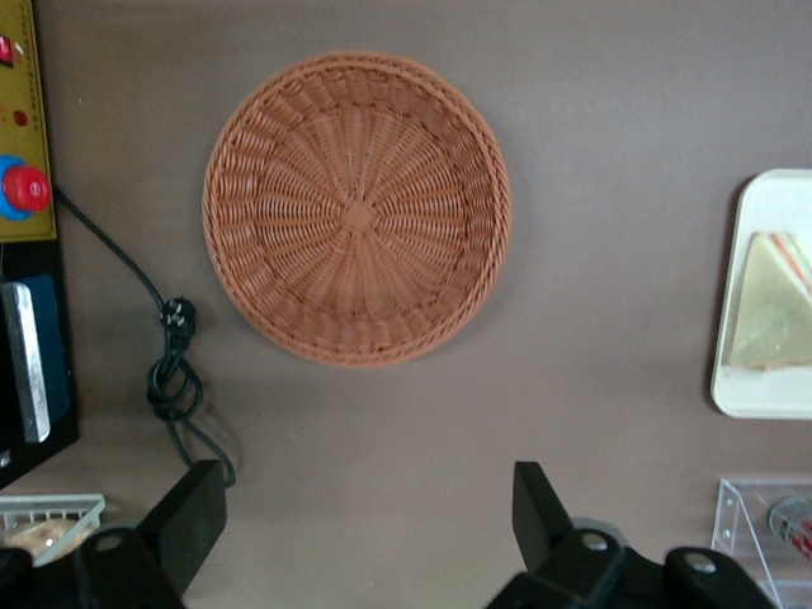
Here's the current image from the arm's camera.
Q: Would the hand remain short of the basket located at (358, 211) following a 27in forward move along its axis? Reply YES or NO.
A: NO
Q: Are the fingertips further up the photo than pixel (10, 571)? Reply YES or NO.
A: YES.
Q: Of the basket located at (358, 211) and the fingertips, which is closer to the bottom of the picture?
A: The fingertips are closer to the bottom edge than the basket located at (358, 211).
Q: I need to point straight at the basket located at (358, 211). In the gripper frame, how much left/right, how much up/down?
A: Go 38mm left and 96mm up.
